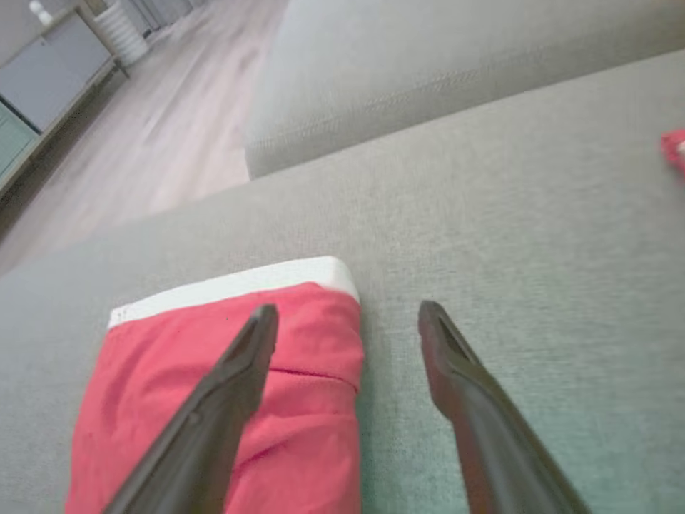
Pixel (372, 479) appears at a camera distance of 14.1 centimetres.
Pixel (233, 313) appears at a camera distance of 16.9 centimetres.
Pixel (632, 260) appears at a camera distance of 15.8 centimetres.
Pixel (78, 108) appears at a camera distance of 274.4 centimetres.
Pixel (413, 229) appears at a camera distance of 21.7 centimetres.
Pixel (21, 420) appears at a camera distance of 25.3 centimetres.
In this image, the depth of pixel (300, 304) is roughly 16.0 centimetres.
